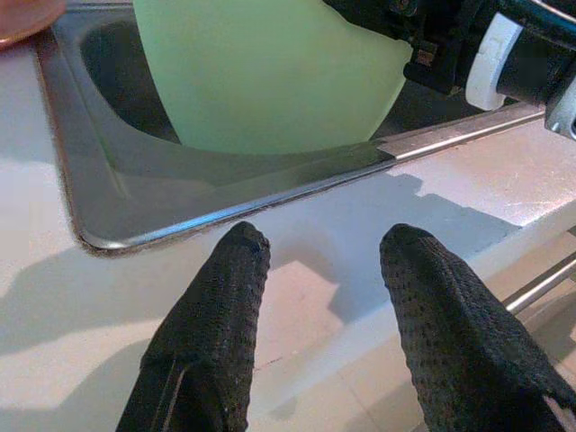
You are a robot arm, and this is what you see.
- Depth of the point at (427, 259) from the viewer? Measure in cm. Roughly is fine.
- 8 centimetres or so.
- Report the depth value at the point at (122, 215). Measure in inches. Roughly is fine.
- About 6 inches.
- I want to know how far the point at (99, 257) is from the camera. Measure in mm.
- Depth: 140 millimetres.
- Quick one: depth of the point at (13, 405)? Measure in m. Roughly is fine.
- I'd say 0.10 metres.
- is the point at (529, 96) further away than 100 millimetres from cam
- yep
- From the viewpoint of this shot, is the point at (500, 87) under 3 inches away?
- nope
